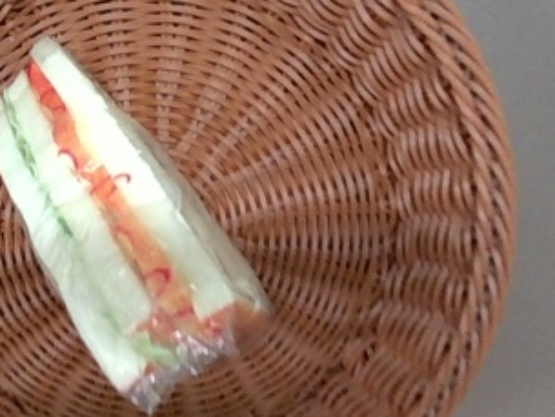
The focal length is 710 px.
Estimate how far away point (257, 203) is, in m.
0.315
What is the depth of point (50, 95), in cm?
26.8
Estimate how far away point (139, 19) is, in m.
0.301
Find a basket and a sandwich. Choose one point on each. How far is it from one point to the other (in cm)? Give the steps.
Basket: pixel (408, 374), depth: about 30.5 cm
Sandwich: pixel (117, 217), depth: about 23.4 cm
Difference in the image plane: about 13.3 cm
Depth difference = 30.5 - 23.4 = 7.1 cm
Straight-line distance = sqrt(difference in the image plane^2 + depth difference^2) = sqrt(13.3^2 + 7.1^2) = 15.1 cm
